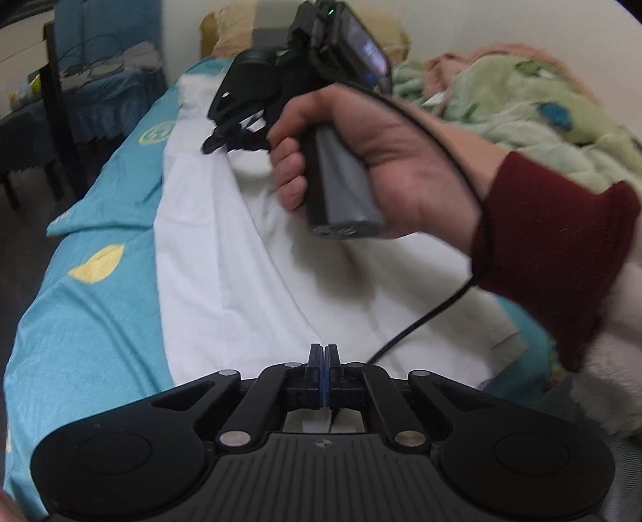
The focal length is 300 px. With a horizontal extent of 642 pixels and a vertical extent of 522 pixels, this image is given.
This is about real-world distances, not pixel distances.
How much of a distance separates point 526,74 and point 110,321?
66.0 cm

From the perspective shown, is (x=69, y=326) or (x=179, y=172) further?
(x=179, y=172)

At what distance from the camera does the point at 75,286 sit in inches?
7.60

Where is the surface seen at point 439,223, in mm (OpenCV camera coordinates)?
(62, -30, 151)

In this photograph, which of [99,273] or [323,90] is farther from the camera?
[99,273]

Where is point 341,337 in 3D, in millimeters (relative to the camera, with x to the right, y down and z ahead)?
(13, 41, 212)

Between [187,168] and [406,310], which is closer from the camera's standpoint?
[406,310]

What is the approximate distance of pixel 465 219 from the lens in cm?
13.9

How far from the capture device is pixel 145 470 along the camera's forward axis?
4.4 cm

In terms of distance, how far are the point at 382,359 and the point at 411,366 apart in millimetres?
21

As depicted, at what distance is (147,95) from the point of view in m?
0.799

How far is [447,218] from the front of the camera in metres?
0.146

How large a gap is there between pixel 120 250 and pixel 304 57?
0.223 metres

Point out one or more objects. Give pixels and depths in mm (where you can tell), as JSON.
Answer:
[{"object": "teal sheet", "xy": [80, 313], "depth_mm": 189}, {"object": "shirt", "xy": [225, 257]}]

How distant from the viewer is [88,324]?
186mm

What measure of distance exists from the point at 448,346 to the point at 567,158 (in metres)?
0.293

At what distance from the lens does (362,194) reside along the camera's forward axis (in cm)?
16.5

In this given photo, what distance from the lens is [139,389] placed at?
0.545ft
